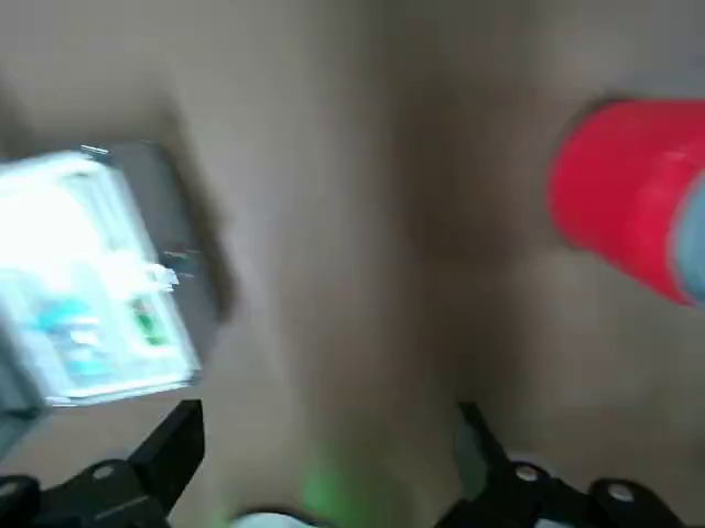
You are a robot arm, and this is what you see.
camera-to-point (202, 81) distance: 46.4 centimetres
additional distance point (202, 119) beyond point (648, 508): 39.2 centimetres
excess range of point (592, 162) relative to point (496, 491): 34.0 centimetres
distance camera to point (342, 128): 48.7 centimetres
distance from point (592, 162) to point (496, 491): 43.0 centimetres
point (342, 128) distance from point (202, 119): 15.7 centimetres
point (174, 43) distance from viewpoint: 44.9 centimetres
